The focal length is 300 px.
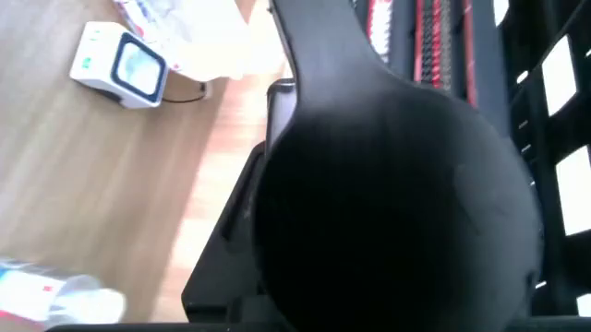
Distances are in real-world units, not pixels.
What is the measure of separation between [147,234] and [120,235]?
0.252 feet

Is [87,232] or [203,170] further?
[203,170]

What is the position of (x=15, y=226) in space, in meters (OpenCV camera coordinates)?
(-0.366, 0.082, 0.392)

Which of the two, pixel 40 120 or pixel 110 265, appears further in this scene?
pixel 110 265

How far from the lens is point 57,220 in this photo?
443mm

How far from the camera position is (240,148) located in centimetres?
78.5

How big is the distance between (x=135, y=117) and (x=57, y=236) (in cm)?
23.4

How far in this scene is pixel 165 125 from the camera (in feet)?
2.128

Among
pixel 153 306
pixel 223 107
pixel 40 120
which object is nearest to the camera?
pixel 40 120

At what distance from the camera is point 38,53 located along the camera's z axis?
40.0 centimetres

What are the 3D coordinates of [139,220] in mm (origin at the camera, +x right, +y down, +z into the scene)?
(-313, 115, 608)

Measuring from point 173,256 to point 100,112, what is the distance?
14.75 inches

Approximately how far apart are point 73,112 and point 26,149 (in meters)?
0.083

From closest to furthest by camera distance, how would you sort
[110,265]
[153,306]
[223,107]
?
1. [110,265]
2. [153,306]
3. [223,107]

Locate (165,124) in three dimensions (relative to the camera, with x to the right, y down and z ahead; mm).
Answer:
(-277, -85, 648)

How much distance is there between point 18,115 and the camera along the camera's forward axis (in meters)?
0.385

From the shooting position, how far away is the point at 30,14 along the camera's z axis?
0.389 metres

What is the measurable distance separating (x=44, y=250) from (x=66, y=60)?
0.277 meters

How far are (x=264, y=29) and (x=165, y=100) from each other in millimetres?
449

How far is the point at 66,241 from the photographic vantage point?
458mm

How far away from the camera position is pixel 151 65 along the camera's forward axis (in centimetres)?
51.3

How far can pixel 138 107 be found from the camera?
56.7 centimetres
